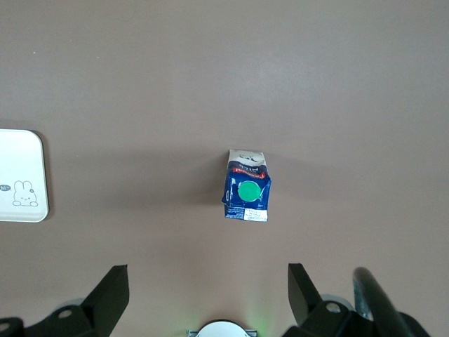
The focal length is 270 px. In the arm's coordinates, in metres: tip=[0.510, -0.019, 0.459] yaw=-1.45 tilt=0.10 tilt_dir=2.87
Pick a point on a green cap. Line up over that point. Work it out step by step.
Green cap: at (248, 191)
Spot straight below the gripper: (227, 154)
Offset right in the picture ≈ 0.038 m
Offset up in the picture ≈ -0.029 m
Picture right, in the arm's axes = (cos(yaw), sin(yaw)) = (cos(-1.45), sin(-1.45)) = (0.121, -0.993)
Picture up, in the arm's axes = (-sin(yaw), cos(yaw)) = (0.993, 0.121)
Move = offset right × picture right + offset up × picture up = 0.038 × (0.121, -0.993) + (-0.029) × (0.993, 0.121) = (-0.024, -0.041) m
Target = tip + move = (0.510, -0.019) + (-0.024, -0.041) = (0.486, -0.060) m
Distance to move = √((-0.024)² + (-0.041)²) = 0.048 m
Already lined up (within 0.02 m)? 0.048 ≥ 0.02, so no
